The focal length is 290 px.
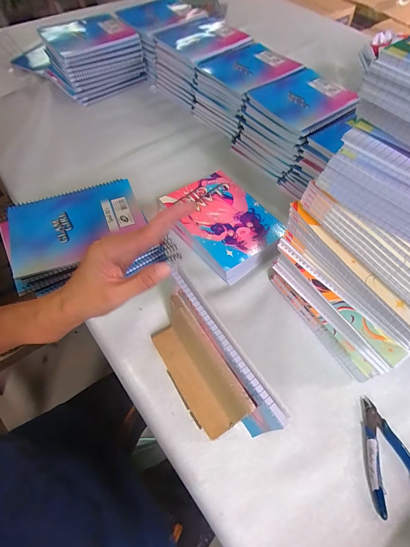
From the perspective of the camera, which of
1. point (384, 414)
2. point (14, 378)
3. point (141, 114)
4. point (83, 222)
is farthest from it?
point (14, 378)

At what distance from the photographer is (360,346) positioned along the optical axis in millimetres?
372

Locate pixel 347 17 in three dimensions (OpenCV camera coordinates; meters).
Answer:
(0.687, -1.232, 1.393)

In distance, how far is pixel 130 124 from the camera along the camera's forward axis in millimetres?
756

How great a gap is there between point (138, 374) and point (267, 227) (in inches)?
12.76

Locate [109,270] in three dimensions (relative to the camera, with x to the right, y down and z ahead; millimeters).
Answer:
(-86, -3, 258)

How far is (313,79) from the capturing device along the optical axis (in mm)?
651

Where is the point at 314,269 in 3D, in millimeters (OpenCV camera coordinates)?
(143, -5, 375)

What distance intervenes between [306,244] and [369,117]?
155mm

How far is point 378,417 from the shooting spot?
0.383 meters

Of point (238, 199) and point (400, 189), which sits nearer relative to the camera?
point (400, 189)

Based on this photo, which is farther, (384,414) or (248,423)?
(384,414)

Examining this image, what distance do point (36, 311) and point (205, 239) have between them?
0.285 m

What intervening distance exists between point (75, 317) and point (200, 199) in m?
0.345

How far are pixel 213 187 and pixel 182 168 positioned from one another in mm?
138

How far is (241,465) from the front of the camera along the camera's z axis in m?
0.354

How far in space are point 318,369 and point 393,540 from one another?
0.635 feet

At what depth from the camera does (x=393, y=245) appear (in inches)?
10.54

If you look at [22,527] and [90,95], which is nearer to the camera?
[22,527]

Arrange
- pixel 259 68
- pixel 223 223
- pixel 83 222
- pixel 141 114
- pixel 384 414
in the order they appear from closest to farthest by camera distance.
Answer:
pixel 384 414 → pixel 83 222 → pixel 223 223 → pixel 259 68 → pixel 141 114

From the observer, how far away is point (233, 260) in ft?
1.553

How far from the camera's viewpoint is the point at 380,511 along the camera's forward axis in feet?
1.093

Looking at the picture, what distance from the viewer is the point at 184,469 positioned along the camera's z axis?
35.5cm
